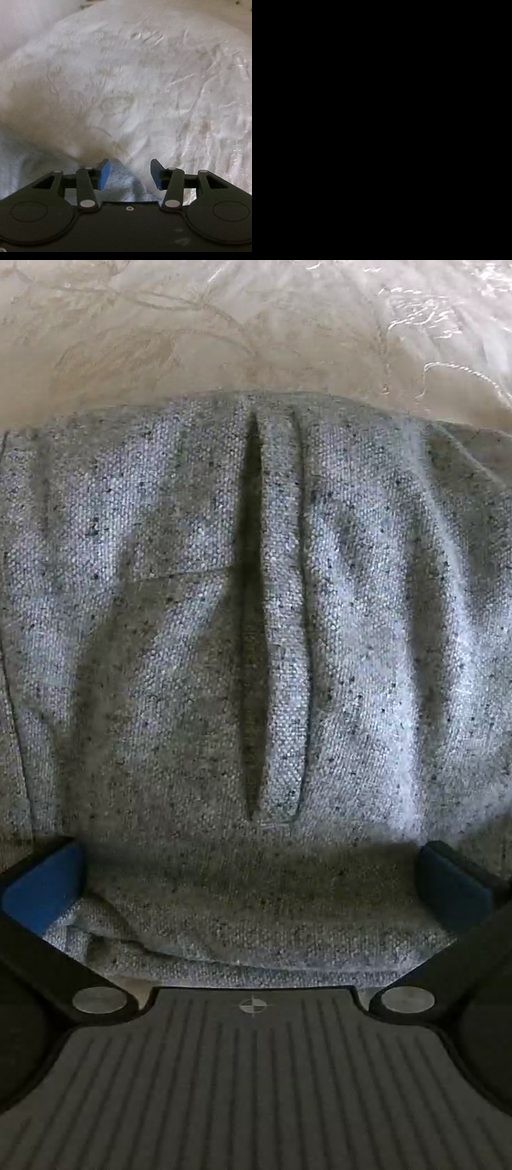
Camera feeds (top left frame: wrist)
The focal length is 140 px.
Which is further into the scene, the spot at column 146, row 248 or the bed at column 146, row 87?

Out of the spot at column 146, row 248 and the bed at column 146, row 87, the one further from the camera is the bed at column 146, row 87.

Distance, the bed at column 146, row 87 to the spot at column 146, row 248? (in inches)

The 3D distance between the bed at column 146, row 87 and the spot at column 146, row 248 comes to 9.4 inches.

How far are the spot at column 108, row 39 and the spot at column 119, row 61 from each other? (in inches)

The distance of the spot at column 108, row 39 from the spot at column 119, row 61 is about 5.5 inches.

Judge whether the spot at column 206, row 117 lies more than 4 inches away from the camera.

yes

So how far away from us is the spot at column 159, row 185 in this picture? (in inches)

The camera is separated from the spot at column 159, row 185 by 3.8 inches.

